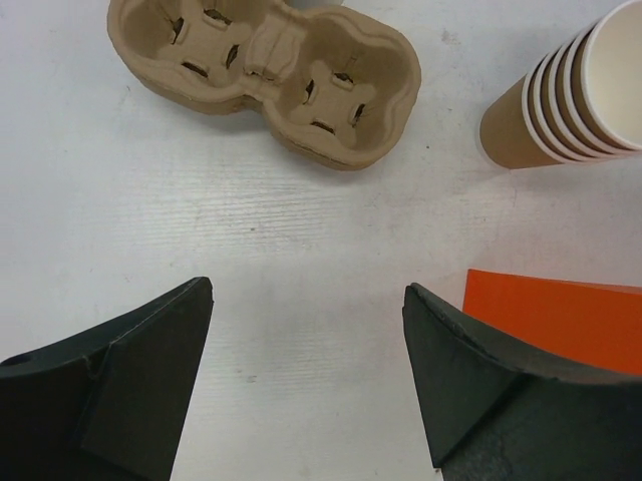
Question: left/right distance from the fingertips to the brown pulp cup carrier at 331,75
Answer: For the brown pulp cup carrier at 331,75: 1 cm to the right.

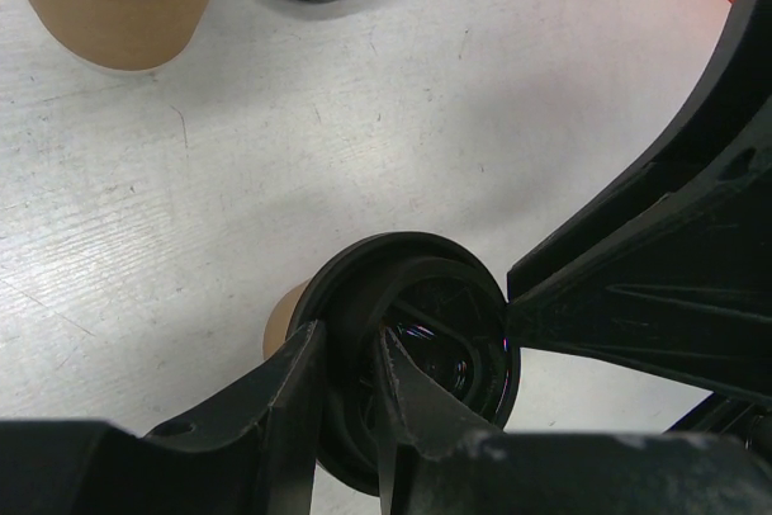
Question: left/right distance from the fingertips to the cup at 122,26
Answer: For the cup at 122,26: 8 cm to the left.

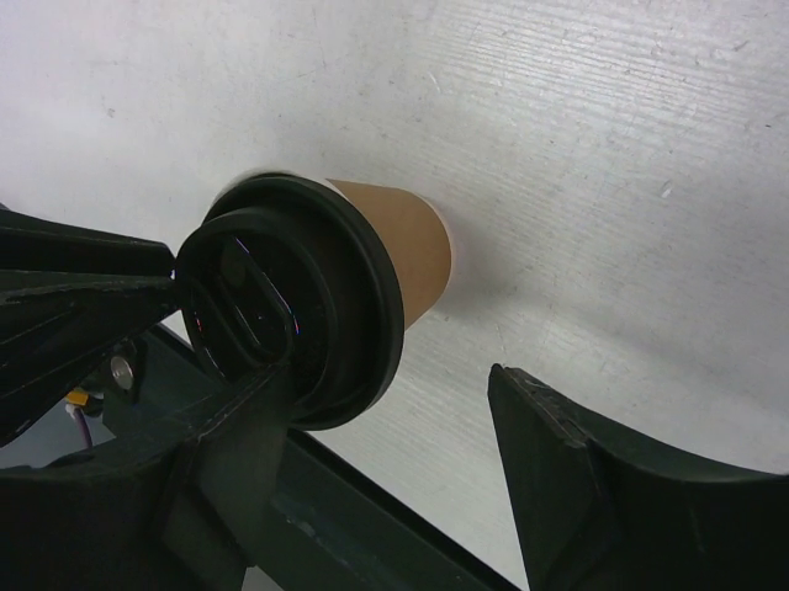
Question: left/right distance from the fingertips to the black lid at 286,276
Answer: For the black lid at 286,276: 3 cm to the left.

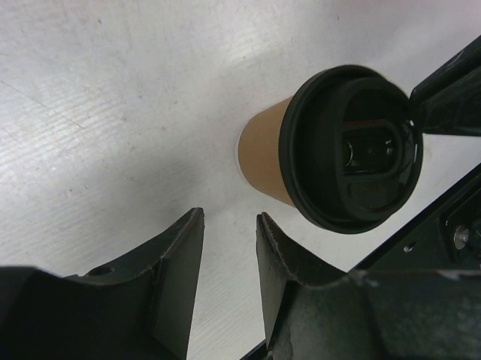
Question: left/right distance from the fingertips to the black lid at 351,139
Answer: For the black lid at 351,139: 6 cm to the right.

